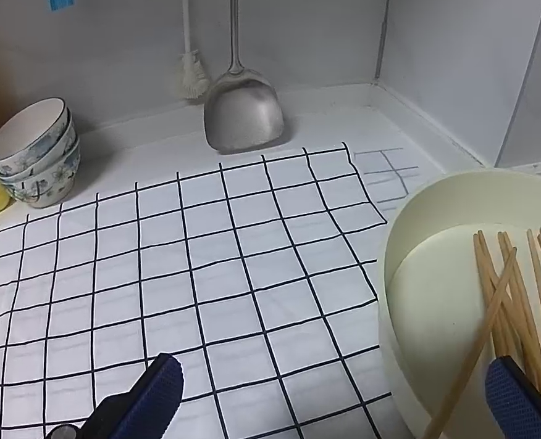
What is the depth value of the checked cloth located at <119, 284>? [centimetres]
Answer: 31.6
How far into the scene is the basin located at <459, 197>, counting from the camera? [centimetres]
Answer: 29.5
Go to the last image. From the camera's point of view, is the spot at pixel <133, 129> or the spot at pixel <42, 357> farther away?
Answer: spot at pixel <133, 129>
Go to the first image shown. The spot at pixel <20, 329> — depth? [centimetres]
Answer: 28.0
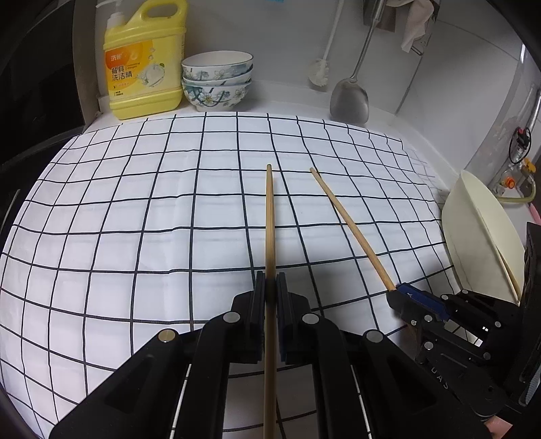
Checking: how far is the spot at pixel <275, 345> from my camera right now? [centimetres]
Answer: 10.6
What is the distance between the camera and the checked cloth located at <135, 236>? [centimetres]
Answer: 15.1
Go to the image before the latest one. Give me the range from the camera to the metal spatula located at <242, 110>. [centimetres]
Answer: 42.3
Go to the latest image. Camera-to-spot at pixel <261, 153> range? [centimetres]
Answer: 24.7
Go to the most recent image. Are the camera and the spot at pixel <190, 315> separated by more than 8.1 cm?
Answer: Yes.
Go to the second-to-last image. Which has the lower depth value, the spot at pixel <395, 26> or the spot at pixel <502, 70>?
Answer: spot at pixel <502, 70>
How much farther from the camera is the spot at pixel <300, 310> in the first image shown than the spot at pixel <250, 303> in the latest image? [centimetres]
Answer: 19.9
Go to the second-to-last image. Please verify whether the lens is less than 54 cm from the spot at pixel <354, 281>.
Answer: Yes.
